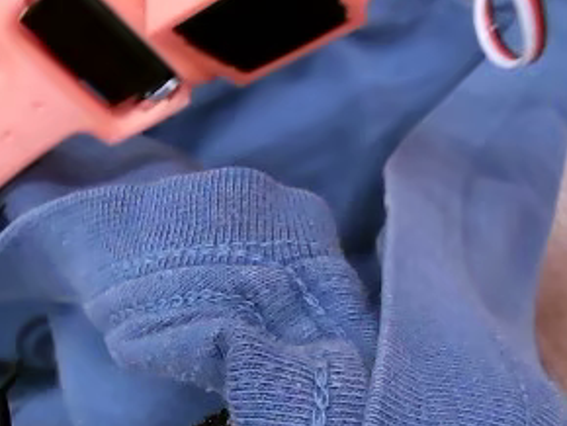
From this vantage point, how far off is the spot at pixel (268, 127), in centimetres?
About 28.9cm.
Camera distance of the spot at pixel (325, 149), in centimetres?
About 28.0cm.
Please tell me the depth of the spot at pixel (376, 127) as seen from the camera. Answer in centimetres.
About 27.8cm.
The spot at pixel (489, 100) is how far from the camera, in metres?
About 0.256m.
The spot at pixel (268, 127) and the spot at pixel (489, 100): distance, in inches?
About 3.6in.
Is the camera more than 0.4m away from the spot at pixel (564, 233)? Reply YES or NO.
NO.
